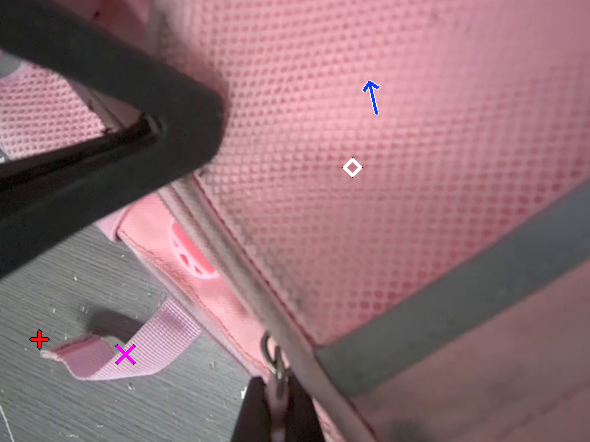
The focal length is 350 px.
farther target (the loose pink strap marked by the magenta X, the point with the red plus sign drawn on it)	the point with the red plus sign drawn on it
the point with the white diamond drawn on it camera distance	6.6 cm
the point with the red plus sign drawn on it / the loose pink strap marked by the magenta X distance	7.6 cm
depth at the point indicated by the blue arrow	6.1 cm
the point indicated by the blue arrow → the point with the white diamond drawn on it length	1.5 cm
